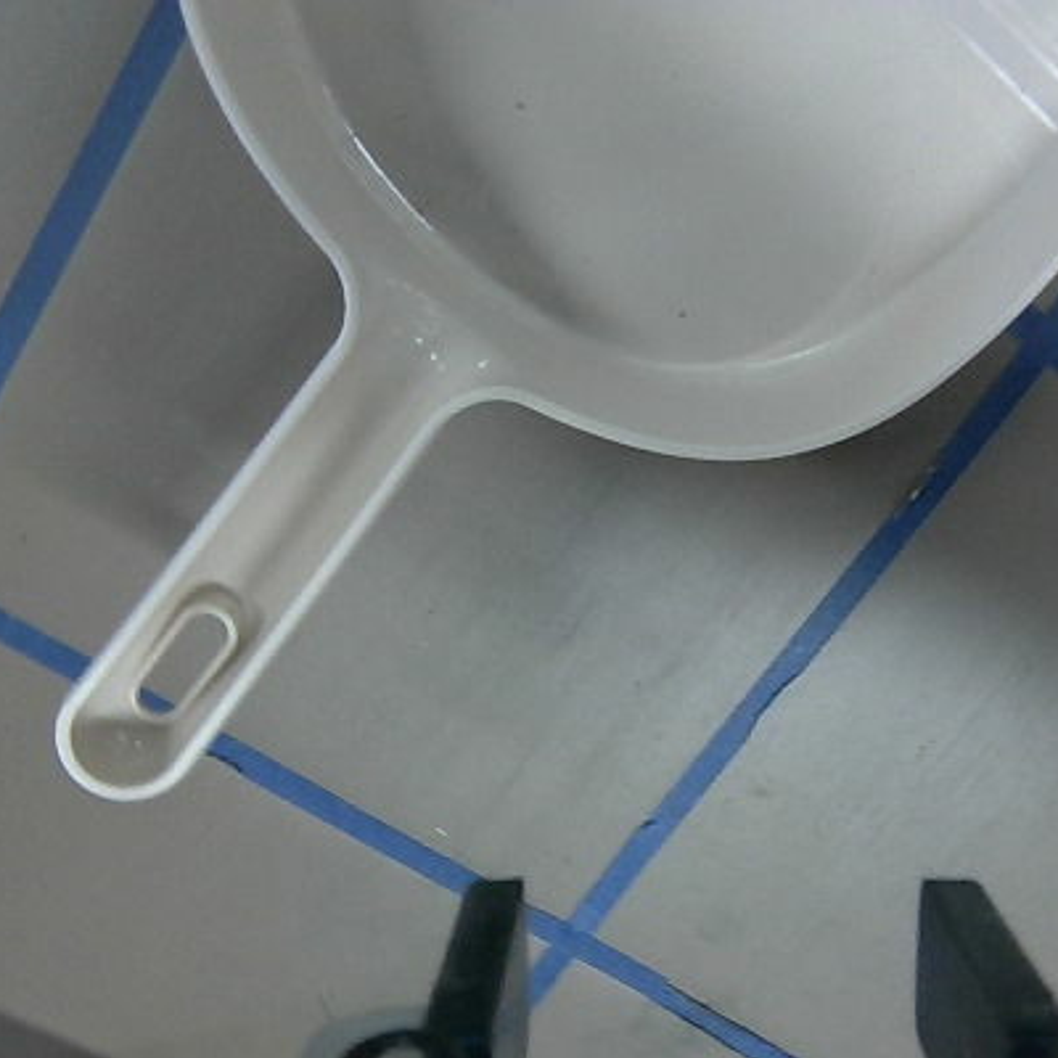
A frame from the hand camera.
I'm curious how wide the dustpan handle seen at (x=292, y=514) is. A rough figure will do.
about 3 centimeters
